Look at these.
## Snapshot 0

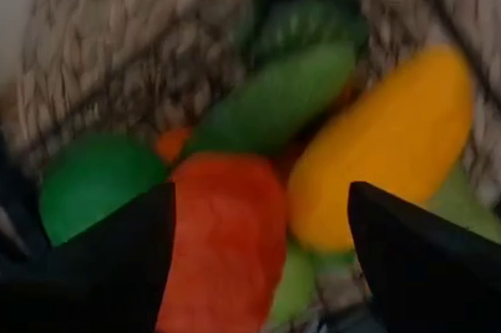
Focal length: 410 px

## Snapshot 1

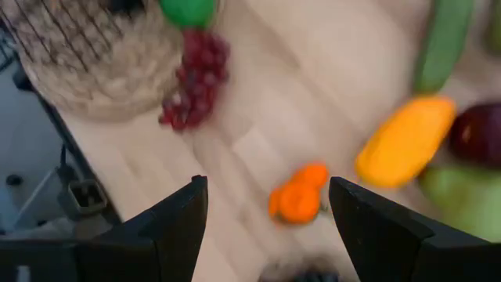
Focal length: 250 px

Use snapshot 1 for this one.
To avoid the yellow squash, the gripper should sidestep left.
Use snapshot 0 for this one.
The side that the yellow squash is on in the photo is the right.
